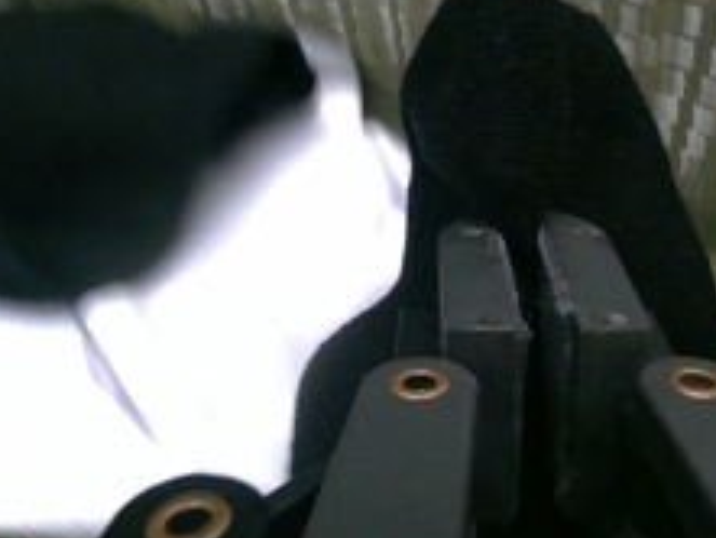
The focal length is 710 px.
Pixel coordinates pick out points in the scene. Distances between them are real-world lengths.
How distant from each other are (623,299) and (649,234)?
0.099ft

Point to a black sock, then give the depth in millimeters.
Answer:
[539, 124], 101 millimeters

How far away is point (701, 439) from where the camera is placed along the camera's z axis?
59 mm

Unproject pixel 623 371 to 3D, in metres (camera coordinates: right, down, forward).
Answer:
(0.029, 0.011, 0.074)

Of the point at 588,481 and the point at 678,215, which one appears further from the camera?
the point at 678,215

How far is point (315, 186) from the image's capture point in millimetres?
206

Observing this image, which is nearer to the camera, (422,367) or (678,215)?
(422,367)

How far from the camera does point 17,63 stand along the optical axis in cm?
18.9

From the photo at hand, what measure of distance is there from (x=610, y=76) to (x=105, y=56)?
13.6 cm

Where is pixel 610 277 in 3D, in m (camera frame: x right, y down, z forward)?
(0.031, 0.001, 0.083)

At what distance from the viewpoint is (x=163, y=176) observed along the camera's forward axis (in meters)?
0.18

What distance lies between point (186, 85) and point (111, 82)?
19 mm

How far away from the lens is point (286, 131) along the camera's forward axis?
0.21 m

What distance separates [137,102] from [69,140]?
0.02 metres

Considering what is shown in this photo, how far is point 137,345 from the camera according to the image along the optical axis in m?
0.18

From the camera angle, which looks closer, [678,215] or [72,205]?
[678,215]

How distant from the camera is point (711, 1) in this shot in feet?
0.53

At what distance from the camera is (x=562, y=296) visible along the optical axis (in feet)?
0.27
